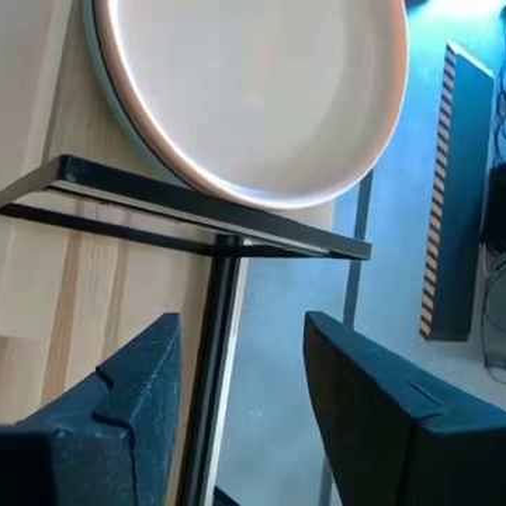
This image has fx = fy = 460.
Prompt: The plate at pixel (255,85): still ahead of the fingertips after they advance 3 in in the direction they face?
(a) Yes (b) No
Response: a

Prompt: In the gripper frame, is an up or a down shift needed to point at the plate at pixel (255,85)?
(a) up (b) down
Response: a

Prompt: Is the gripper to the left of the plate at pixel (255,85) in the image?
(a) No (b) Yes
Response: b

